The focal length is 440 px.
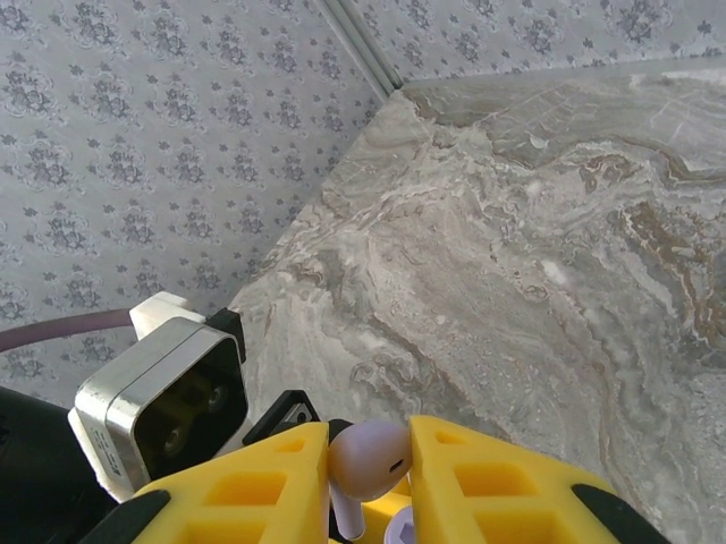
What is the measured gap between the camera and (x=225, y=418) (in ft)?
0.49

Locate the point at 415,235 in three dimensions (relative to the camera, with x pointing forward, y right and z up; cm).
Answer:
(53.2, 6.1, 4.5)

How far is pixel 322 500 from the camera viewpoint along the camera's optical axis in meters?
0.08

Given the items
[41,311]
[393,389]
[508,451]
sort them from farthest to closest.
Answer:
1. [41,311]
2. [393,389]
3. [508,451]

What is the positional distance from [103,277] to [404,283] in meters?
0.43

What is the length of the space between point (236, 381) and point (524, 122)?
498mm

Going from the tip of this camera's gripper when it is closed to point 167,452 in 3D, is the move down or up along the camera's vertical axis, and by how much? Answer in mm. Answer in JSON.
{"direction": "down", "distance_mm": 18}

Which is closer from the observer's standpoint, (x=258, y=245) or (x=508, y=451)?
(x=508, y=451)

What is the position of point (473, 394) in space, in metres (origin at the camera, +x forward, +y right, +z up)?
(0.376, 0.093, -0.104)

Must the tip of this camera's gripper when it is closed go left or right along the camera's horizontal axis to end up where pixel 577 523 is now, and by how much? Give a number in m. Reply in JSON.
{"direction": "right", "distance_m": 0.025}

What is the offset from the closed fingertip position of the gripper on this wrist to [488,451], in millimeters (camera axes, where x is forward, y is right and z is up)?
(-20, 20, 6)

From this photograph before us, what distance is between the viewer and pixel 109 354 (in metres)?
0.65

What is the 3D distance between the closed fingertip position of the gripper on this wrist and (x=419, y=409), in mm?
321

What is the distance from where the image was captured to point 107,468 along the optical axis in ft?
0.43

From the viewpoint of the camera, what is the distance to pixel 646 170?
401 mm

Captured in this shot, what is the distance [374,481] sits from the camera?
85 mm

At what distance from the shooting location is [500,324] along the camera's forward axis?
15.73 inches

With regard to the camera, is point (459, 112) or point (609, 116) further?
point (459, 112)

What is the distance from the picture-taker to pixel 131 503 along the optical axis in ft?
0.20

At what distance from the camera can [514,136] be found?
1.736 ft

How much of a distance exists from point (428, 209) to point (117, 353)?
50.3cm

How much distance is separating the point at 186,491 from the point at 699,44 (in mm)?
595

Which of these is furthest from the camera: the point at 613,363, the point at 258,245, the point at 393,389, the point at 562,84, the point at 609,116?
the point at 258,245

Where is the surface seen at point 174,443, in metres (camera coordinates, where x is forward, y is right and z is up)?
(0.131, -0.057, -0.051)

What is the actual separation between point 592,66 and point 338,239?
1.263 ft

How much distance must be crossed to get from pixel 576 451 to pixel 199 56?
2.164 ft

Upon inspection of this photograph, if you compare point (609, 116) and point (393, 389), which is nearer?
point (393, 389)
